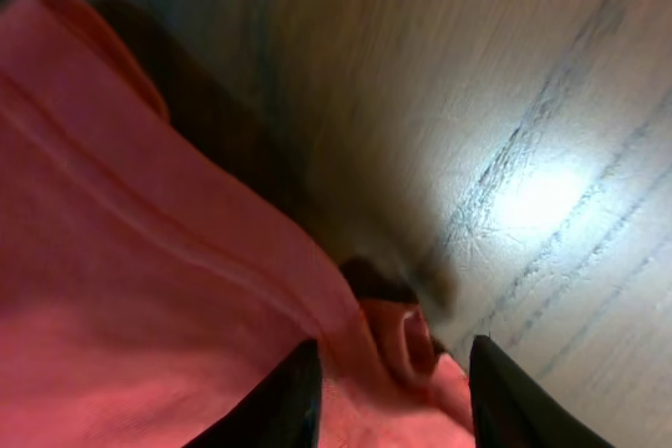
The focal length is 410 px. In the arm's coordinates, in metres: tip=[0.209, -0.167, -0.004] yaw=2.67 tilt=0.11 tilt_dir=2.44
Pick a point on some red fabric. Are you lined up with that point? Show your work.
Red fabric: pixel (168, 285)
Where the gripper would land: (390, 353)
Offset right in the image ≈ -0.047 m
Offset up in the image ≈ 0.024 m
Image right, in the arm's axes = (cos(yaw), sin(yaw)) = (cos(2.67), sin(2.67)) = (-0.891, 0.454)
Image up, in the arm's axes = (-sin(yaw), cos(yaw)) = (-0.454, -0.891)
Move = offset right × image right + offset up × image up = -0.047 × (-0.891, 0.454) + 0.024 × (-0.454, -0.891) = (0.031, -0.043) m
Target = tip + move = (0.209, -0.167) + (0.031, -0.043) = (0.240, -0.210) m
Distance to move = √(0.031² + (-0.043)²) = 0.053 m
Lined up (within 0.02 m)? 0.053 ≥ 0.02, so no
